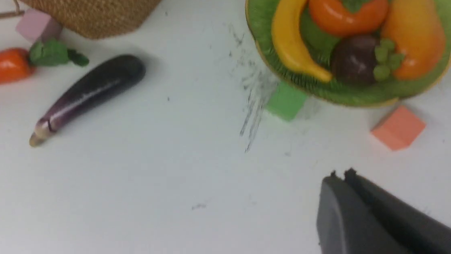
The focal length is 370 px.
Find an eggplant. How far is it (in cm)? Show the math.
Pixel: (120, 73)
Edge pixels: (35, 126), (140, 60)
Span in pixels = √((140 − 35)² + (126 − 60)²) = 124 px
Real span ≈ 15.2 cm
Depth = focal length × real span ÷ span in pixels = 370 × 15.2 ÷ 124 = 45.4 cm
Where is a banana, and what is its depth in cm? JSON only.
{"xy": [288, 43], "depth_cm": 45.0}
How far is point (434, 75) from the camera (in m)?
0.426
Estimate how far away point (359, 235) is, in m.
0.083
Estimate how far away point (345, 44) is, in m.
0.427
